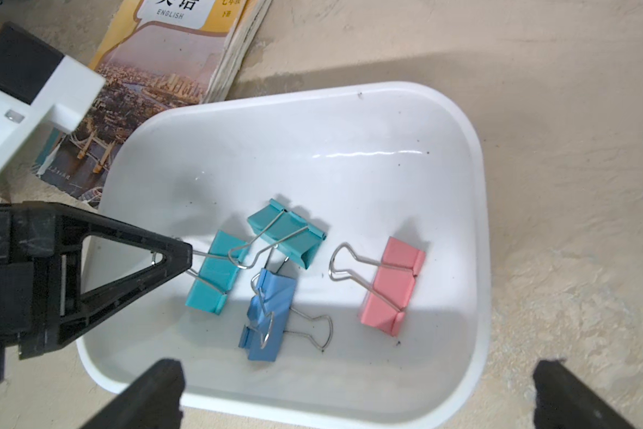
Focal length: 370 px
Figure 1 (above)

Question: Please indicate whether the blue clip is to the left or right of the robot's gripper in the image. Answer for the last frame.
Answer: Left.

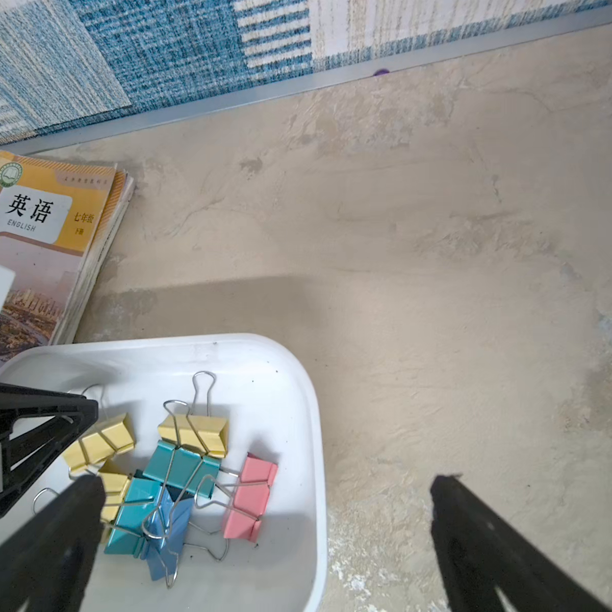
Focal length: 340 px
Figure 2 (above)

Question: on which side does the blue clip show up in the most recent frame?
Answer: Left.

